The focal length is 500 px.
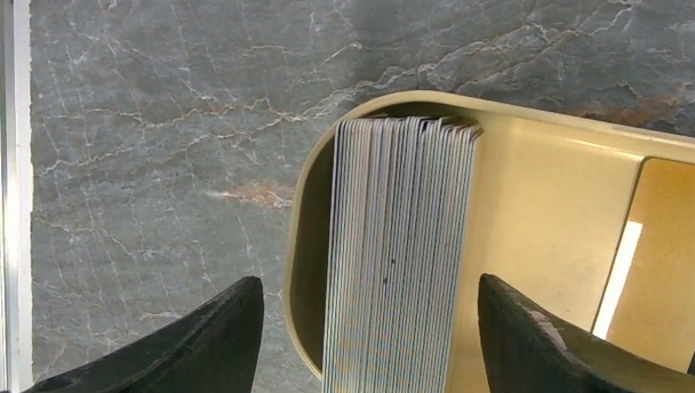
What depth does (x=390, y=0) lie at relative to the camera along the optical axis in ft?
0.572

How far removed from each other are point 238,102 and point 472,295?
0.115m

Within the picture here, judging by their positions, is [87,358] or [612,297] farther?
[87,358]

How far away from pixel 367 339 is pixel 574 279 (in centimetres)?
8.5

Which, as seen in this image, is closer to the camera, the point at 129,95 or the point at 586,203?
the point at 586,203

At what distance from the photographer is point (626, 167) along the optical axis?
0.528 ft

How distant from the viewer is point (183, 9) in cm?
19.3

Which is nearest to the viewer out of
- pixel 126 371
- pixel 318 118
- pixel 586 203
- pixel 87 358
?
pixel 126 371

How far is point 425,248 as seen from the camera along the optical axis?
12.7 cm

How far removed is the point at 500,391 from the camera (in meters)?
0.117

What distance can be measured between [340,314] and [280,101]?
0.296ft

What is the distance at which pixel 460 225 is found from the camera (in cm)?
12.5

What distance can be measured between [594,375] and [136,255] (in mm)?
195

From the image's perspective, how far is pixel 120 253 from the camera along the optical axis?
22.0 cm

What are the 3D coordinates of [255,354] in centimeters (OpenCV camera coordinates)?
(-2.5, 4.4, 13.5)

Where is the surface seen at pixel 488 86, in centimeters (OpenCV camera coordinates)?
(4.9, -3.8, 17.1)

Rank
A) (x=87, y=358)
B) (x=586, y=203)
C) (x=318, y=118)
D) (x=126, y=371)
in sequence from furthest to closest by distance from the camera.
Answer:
(x=87, y=358)
(x=318, y=118)
(x=586, y=203)
(x=126, y=371)

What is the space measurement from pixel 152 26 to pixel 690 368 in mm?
237

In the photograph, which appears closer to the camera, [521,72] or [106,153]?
[521,72]

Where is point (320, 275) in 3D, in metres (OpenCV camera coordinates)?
(-0.008, 0.025, 0.157)

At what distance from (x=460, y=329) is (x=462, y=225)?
0.238 ft

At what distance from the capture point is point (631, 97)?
161mm

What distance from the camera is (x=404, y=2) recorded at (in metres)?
0.173
